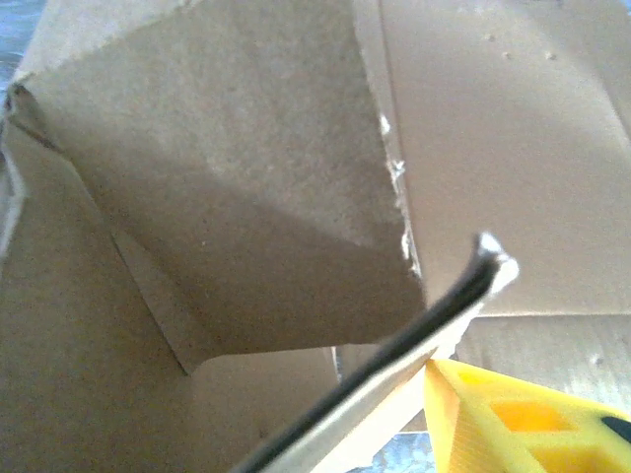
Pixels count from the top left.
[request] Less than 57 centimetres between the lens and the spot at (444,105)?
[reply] Yes
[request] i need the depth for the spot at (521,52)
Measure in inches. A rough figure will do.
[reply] Roughly 12 inches
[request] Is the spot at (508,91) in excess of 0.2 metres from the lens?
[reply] Yes
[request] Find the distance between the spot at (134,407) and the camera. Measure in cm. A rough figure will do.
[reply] Roughly 7 centimetres
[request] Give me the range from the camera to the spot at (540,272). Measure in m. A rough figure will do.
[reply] Roughly 0.22 metres
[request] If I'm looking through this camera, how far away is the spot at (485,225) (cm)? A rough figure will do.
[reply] Roughly 23 centimetres
